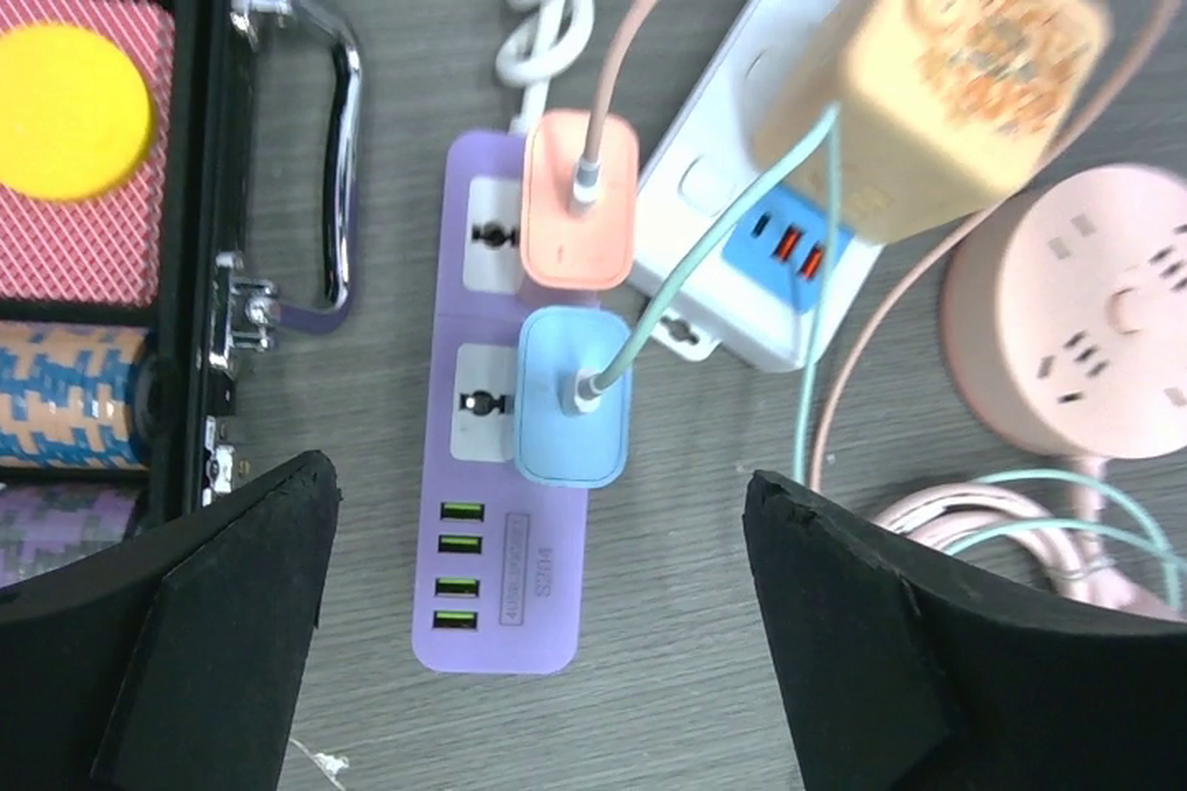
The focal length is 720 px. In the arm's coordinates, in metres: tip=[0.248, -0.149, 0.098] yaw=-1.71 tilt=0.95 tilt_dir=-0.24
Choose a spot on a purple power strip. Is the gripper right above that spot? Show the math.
Purple power strip: pixel (502, 542)
Going straight down, the gripper lands at: (533, 481)
Offset right in the picture ≈ -0.005 m
Offset up in the picture ≈ -0.020 m
Picture right, in the arm's axes = (cos(yaw), sin(yaw)) = (cos(-1.71), sin(-1.71)) = (-0.139, -0.990)
Picture up, in the arm's axes = (-sin(yaw), cos(yaw)) = (0.990, -0.139)
Move = offset right · picture right + offset up · picture up = -0.005 · (-0.139, -0.990) + (-0.020) · (0.990, -0.139) = (-0.019, 0.008) m
Target = tip + move = (0.248, -0.149) + (-0.019, 0.008) = (0.229, -0.141) m
Length of the move = √((-0.019)² + 0.008²) = 0.021 m
Lined up (within 0.02 m)? 0.021 ≥ 0.02, so no
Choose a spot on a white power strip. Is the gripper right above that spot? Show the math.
White power strip: pixel (699, 168)
Going straight down, the gripper lands at: (533, 481)
Offset right in the picture ≈ 0.055 m
Offset up in the picture ≈ 0.092 m
Picture right, in the arm's axes = (cos(yaw), sin(yaw)) = (cos(-1.71), sin(-1.71)) = (-0.139, -0.990)
Picture up, in the arm's axes = (-sin(yaw), cos(yaw)) = (0.990, -0.139)
Move = offset right · picture right + offset up · picture up = 0.055 · (-0.139, -0.990) + 0.092 · (0.990, -0.139) = (0.083, -0.067) m
Target = tip + move = (0.248, -0.149) + (0.083, -0.067) = (0.331, -0.216) m
Length of the move = √(0.083² + (-0.067)²) = 0.107 m
Lined up (within 0.02 m)? 0.107 ≥ 0.02, so no
